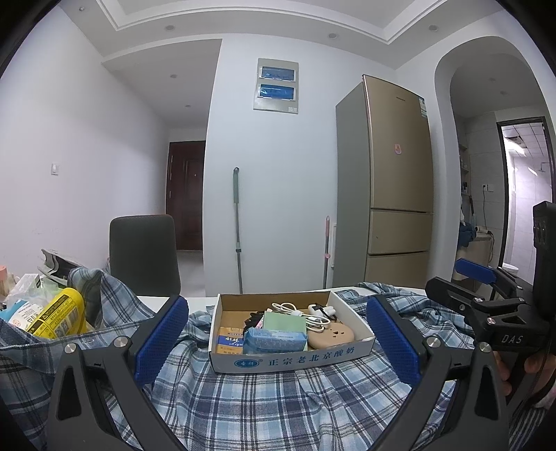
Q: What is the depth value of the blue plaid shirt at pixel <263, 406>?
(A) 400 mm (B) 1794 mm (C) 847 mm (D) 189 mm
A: (D) 189 mm
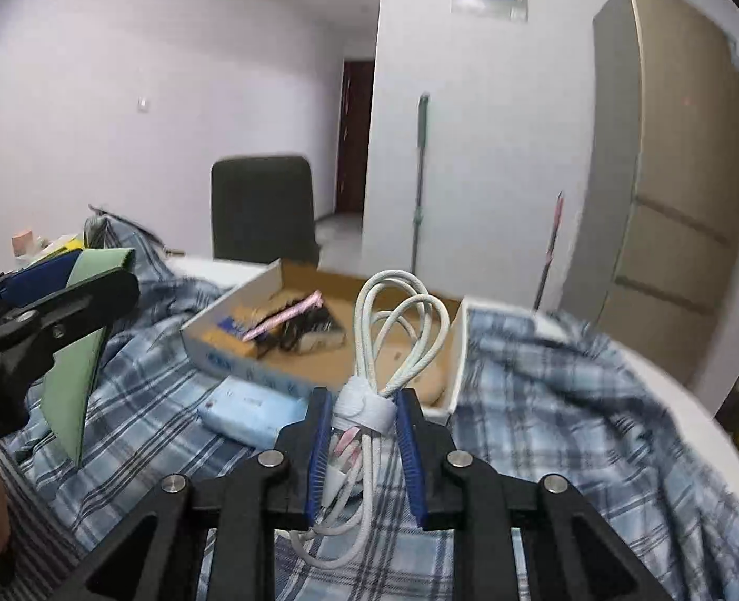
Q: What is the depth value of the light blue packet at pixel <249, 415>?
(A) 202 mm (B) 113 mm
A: (A) 202 mm
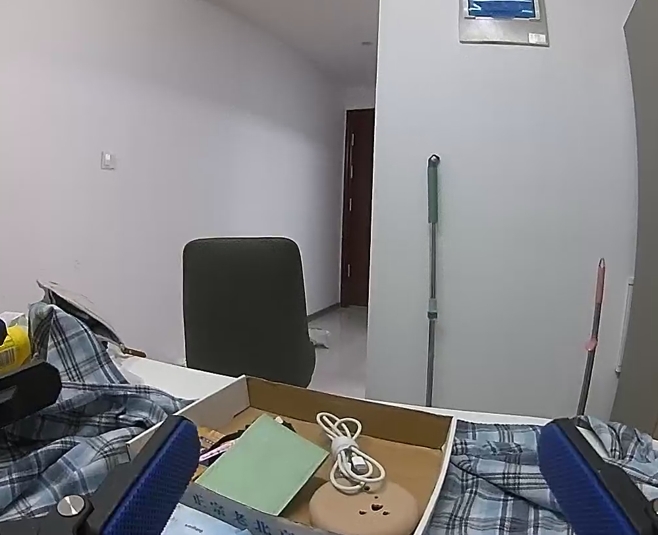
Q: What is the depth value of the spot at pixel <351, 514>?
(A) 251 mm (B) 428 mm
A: (A) 251 mm
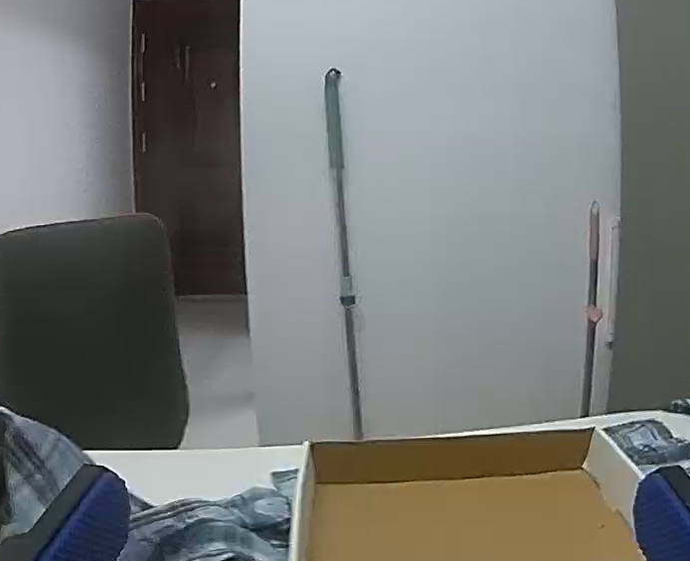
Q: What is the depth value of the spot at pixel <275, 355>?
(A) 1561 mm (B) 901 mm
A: (A) 1561 mm
